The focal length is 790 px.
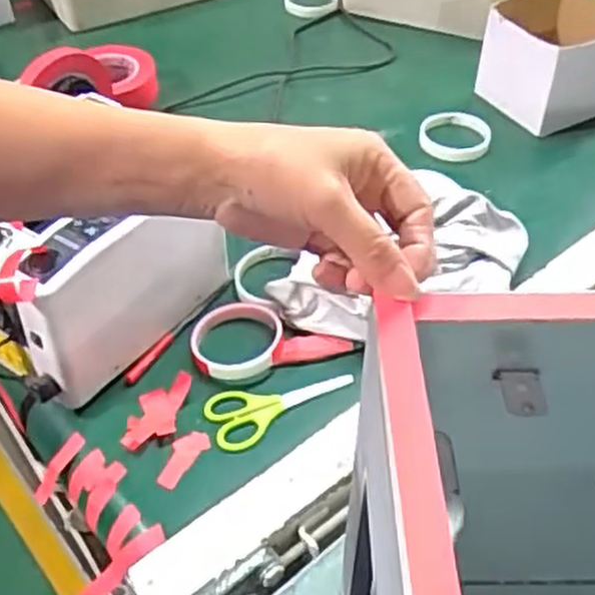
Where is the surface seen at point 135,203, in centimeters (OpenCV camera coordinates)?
(-7.4, -4.3, 35.7)

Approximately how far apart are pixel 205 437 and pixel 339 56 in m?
0.643

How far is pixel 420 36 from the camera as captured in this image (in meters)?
1.154

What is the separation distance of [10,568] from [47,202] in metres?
1.062

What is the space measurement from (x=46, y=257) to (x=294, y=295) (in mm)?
231

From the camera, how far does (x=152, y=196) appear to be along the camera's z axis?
351 millimetres

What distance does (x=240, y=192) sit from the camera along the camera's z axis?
332mm

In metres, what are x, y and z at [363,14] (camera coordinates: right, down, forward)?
(0.099, -0.425, 1.170)

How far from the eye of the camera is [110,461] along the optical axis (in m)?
0.646

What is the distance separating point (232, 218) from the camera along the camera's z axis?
1.154 feet

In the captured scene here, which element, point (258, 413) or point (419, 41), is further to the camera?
point (419, 41)

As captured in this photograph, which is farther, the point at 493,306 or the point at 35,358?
the point at 35,358

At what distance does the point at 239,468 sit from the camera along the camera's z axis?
2.104 feet

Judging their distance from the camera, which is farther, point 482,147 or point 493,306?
point 482,147

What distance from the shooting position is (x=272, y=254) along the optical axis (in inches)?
31.81

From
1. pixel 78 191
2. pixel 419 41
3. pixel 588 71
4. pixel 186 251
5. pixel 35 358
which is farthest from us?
pixel 419 41

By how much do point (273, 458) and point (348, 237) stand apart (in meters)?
0.357

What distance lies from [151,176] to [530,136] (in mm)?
755

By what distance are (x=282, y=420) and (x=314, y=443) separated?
40 millimetres

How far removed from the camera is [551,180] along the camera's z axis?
35.86 inches

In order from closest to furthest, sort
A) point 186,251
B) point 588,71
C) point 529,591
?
point 529,591 → point 186,251 → point 588,71

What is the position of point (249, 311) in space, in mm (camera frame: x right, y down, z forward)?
(-45, 13, 752)

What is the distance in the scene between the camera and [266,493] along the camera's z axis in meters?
0.622
